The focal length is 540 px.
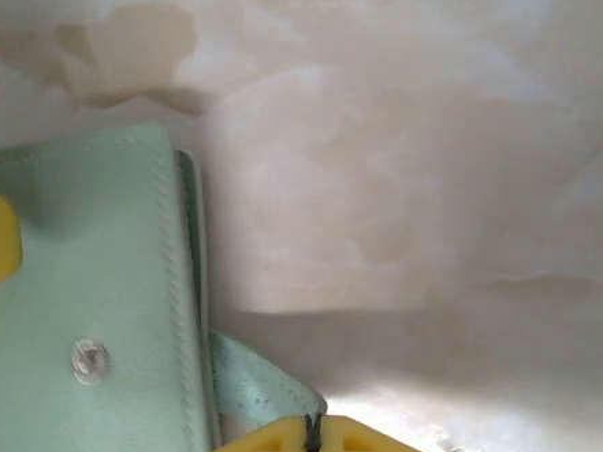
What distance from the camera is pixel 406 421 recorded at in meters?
0.125

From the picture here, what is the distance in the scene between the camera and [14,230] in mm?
120

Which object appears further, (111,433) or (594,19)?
(111,433)

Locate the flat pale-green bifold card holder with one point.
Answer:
[79, 348]

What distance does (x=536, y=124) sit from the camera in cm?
11.2

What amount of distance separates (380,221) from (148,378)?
0.213 feet

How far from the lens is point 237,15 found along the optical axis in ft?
0.418

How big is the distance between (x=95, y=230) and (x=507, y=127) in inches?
3.72

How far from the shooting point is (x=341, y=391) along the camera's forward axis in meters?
0.129

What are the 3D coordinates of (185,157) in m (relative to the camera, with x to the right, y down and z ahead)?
(-0.028, -0.016, 0.131)

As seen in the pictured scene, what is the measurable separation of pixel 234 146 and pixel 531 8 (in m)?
0.071

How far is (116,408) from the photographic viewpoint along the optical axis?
0.418 feet

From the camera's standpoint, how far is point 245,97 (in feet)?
0.423

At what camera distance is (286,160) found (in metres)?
0.127

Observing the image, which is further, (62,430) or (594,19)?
(62,430)

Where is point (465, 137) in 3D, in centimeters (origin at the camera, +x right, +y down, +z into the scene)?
(3.5, -1.9, 11.6)

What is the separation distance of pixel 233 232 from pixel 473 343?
0.062m
